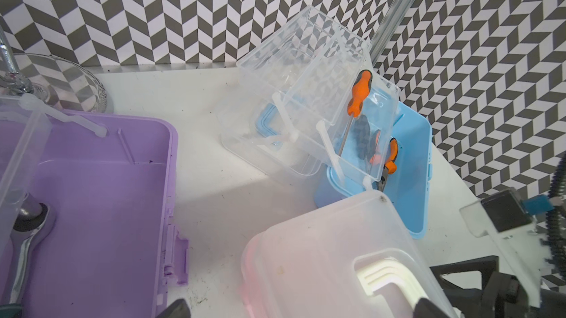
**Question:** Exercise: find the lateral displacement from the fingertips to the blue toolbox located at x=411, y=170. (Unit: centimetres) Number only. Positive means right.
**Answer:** 23.4

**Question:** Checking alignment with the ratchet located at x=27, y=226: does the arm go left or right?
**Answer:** left

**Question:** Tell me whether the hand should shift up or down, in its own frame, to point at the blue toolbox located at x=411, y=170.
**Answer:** down

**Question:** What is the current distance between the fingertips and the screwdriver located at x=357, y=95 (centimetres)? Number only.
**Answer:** 33.3

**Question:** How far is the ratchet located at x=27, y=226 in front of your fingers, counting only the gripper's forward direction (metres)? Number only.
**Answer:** 0.110

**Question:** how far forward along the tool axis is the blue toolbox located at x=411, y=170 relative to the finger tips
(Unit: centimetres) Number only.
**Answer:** 31.7

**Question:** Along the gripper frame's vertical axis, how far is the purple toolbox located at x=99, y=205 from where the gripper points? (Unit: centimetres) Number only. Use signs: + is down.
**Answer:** 6.1

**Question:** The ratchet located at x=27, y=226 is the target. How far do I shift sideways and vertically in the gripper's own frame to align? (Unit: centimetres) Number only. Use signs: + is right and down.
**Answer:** -25.0, 5.5

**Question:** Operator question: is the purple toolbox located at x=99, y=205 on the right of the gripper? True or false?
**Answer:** false

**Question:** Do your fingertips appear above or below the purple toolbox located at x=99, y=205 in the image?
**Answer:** below

